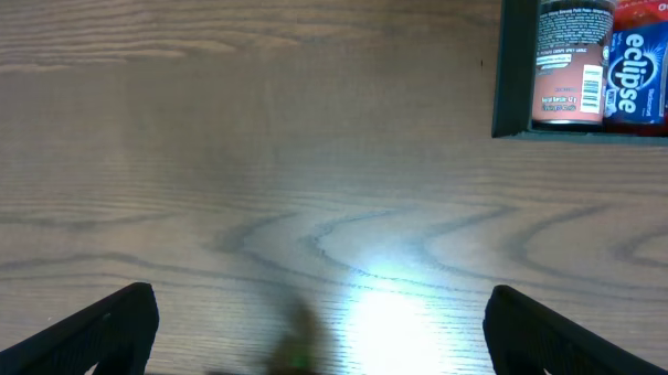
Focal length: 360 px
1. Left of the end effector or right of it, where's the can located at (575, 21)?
right
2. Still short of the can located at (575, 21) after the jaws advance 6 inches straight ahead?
yes
